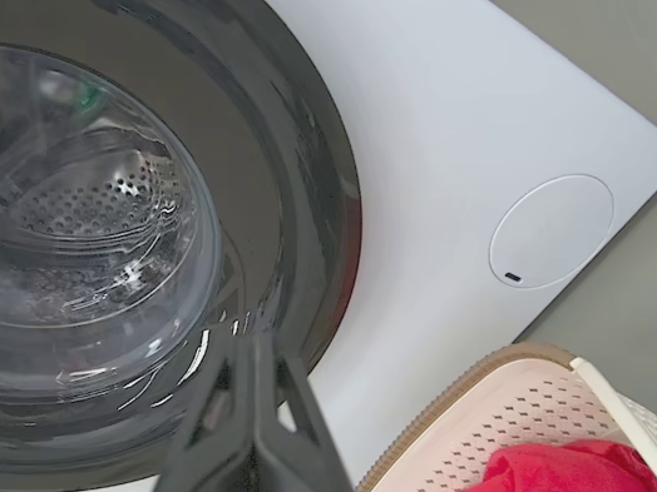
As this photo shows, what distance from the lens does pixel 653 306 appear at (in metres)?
0.592

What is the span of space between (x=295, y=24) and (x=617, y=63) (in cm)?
47.4

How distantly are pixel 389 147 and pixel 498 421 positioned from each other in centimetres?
24.2

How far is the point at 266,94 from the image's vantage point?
0.418 metres

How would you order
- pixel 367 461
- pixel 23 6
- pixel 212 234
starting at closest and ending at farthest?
pixel 23 6, pixel 212 234, pixel 367 461

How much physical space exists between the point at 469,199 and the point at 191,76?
271 millimetres

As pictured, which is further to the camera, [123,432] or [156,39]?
[123,432]

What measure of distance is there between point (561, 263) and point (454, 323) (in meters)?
0.116

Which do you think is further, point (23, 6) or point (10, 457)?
point (10, 457)

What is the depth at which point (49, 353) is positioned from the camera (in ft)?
1.793

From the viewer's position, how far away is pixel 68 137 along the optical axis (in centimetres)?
44.8

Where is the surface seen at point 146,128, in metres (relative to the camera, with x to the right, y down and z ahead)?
(-0.134, -0.086, 0.445)

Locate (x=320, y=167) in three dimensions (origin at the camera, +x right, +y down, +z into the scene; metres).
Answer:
(-0.008, -0.057, 0.457)

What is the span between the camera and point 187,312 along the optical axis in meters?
0.531

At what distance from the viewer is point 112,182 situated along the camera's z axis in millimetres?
484

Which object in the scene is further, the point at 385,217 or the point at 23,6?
the point at 385,217

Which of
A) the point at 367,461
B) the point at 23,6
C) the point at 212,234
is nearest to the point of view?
the point at 23,6

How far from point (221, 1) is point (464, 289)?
36.0 cm

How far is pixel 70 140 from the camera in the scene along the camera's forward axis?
0.452m

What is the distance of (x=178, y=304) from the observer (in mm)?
532

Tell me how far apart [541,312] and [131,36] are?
48.5cm

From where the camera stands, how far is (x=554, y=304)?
26.82 inches

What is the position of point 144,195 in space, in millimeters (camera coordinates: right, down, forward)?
(-151, -41, 494)
